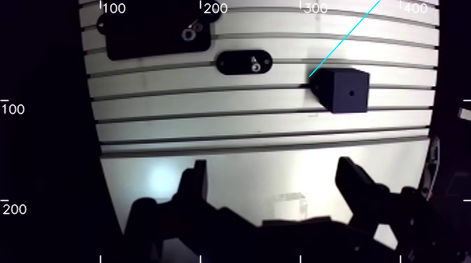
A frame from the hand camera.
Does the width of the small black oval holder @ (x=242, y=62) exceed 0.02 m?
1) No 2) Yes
2) Yes
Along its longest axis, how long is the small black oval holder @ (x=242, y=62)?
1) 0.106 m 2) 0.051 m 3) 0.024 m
1) 0.106 m
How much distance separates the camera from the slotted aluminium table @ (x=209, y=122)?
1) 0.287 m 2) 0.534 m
2) 0.534 m
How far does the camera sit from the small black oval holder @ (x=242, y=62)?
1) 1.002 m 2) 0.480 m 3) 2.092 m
2) 0.480 m
